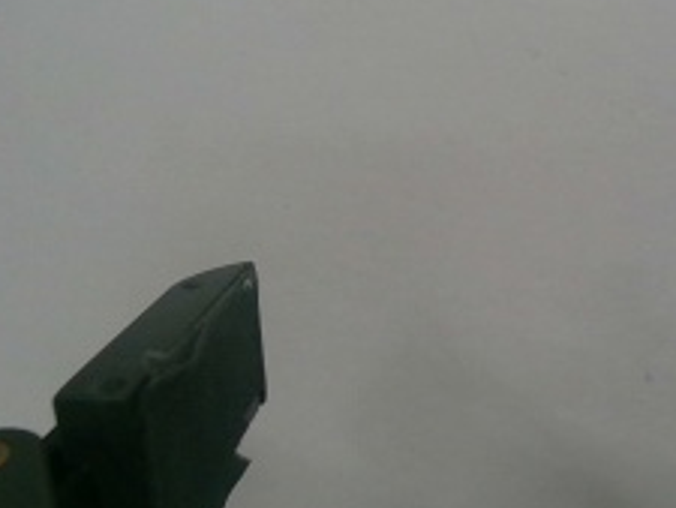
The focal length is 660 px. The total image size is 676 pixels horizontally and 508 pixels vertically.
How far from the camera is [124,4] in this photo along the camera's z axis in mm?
207

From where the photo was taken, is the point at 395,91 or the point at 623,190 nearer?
the point at 623,190

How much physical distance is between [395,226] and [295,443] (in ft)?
0.18

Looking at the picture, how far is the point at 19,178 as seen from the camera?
0.563ft

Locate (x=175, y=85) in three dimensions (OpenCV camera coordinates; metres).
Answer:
(-0.043, -0.046, 0.187)

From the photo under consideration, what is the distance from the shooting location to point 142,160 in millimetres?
173

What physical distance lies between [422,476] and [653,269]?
7.5 centimetres

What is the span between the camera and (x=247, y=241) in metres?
0.16

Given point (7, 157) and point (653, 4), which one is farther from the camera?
point (653, 4)

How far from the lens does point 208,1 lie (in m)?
0.21

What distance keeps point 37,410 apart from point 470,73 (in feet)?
0.45

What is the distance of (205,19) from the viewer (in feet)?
0.66

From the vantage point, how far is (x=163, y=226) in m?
0.16

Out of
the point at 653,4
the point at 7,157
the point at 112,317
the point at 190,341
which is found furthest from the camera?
the point at 653,4

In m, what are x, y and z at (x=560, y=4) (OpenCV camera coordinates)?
(0.071, -0.080, 0.202)

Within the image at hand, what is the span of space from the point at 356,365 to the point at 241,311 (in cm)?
5.1

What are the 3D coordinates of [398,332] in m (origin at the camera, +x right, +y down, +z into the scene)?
(0.014, 0.017, 0.144)

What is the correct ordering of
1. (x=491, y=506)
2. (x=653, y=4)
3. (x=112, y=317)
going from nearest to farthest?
(x=491, y=506) < (x=112, y=317) < (x=653, y=4)

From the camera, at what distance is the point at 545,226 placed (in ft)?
0.51

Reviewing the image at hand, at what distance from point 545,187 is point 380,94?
0.174ft

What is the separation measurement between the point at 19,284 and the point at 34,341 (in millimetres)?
15

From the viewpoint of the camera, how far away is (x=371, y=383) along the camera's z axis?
0.453 ft
